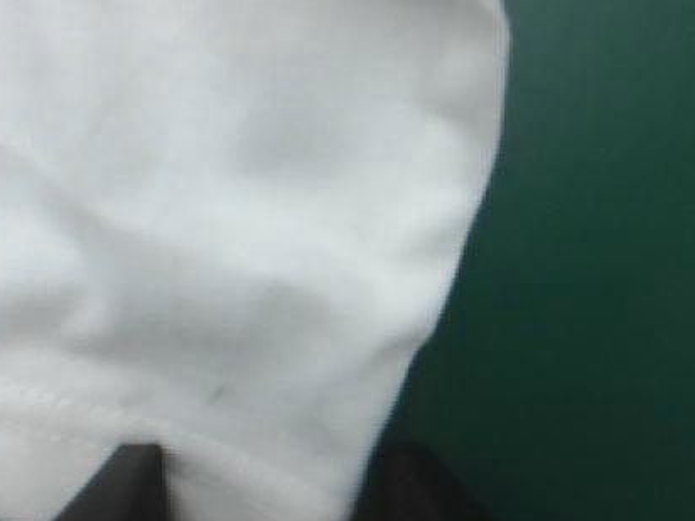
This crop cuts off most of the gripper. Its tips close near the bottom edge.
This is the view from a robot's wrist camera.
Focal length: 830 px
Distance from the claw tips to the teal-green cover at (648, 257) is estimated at 5.9 cm.
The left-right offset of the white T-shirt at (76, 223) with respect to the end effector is 2.6 cm left.
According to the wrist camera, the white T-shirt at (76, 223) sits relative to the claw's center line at 4.2 cm up.
